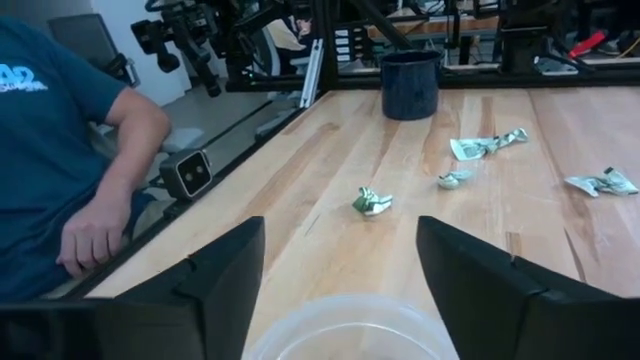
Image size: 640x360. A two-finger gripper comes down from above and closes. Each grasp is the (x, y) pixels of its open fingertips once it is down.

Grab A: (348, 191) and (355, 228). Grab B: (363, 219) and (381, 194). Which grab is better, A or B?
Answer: B

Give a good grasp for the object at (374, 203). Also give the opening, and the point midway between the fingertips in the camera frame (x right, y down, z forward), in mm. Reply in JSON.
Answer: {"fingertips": [[367, 228], [371, 188]], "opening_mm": 66, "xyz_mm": [51, 27, 323]}

